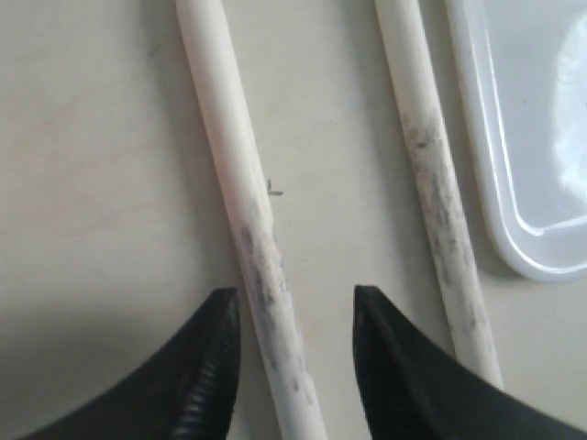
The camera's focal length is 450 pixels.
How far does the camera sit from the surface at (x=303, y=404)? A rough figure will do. I'd estimate 15 centimeters.
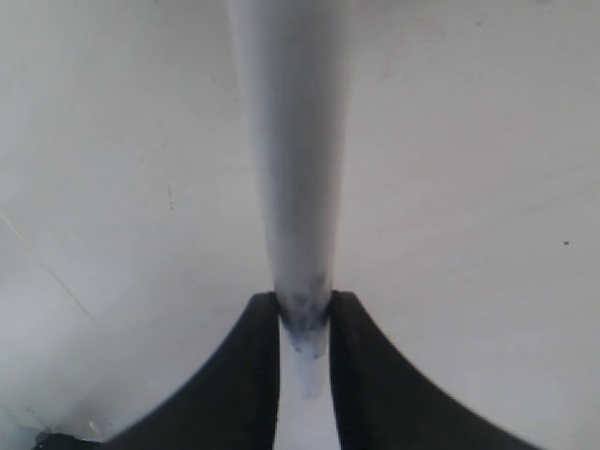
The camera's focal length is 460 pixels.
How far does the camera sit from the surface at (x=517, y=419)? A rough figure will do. I'd estimate 21 centimeters.
